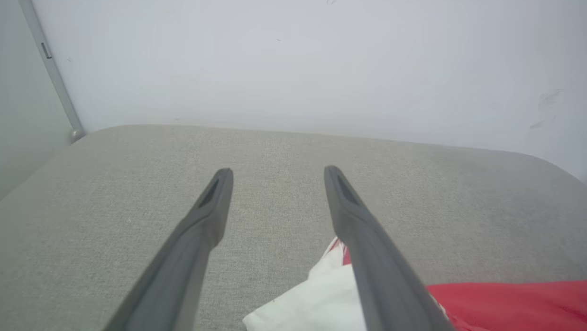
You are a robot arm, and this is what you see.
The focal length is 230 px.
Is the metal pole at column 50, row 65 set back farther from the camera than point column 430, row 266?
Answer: Yes.
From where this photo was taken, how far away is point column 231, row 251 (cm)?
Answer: 25.6 cm.
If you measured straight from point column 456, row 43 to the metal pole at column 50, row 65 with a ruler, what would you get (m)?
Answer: 1.012 m.
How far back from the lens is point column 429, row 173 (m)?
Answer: 0.423 m.
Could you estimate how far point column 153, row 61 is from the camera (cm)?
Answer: 55.1 cm.
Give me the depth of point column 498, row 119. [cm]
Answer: 70.3 cm.
